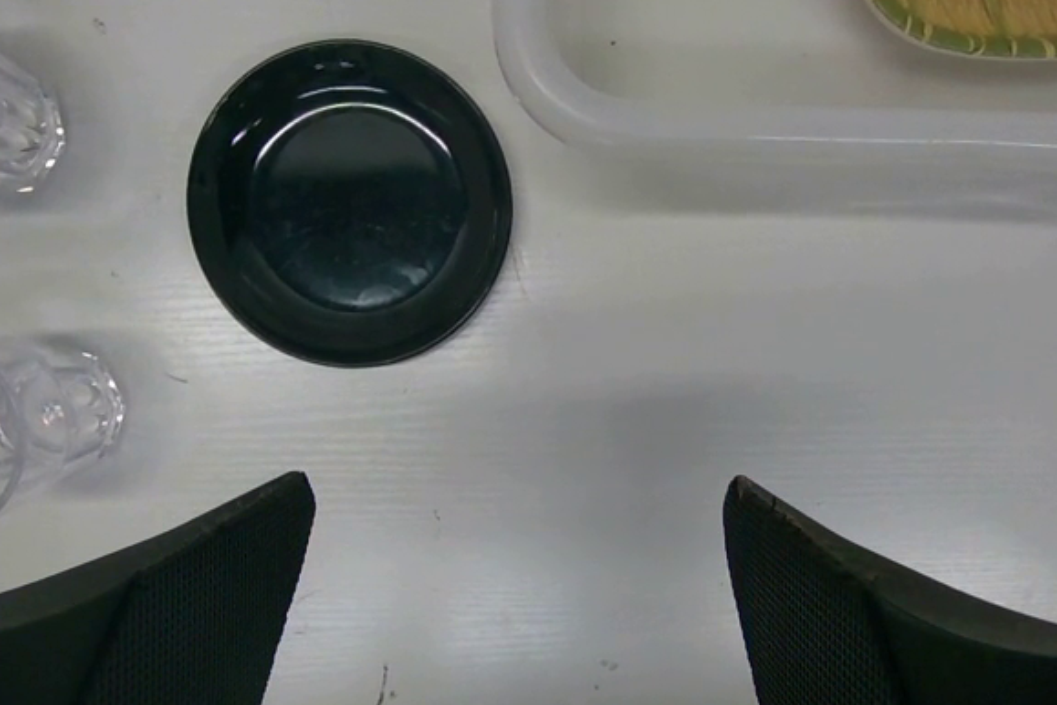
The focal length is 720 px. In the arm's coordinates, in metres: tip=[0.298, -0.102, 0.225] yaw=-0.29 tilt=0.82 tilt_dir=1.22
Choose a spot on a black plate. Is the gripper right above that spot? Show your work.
Black plate: pixel (353, 203)
Spot straight below the gripper: (504, 413)
Error right in the image ≈ -0.073 m
Error up in the image ≈ 0.101 m
Image right, in the arm's axes = (cos(yaw), sin(yaw)) = (cos(-0.29), sin(-0.29)) = (0.958, -0.286)
Image up, in the arm's axes = (-sin(yaw), cos(yaw)) = (0.286, 0.958)
Move = error right × image right + error up × image up = -0.073 × (0.958, -0.286) + 0.101 × (0.286, 0.958) = (-0.041, 0.118) m
Goal = tip + move = (0.298, -0.102) + (-0.041, 0.118) = (0.257, 0.016) m
Distance to move = √((-0.041)² + 0.118²) = 0.125 m
Lined up (within 0.02 m)? 0.125 ≥ 0.02, so no
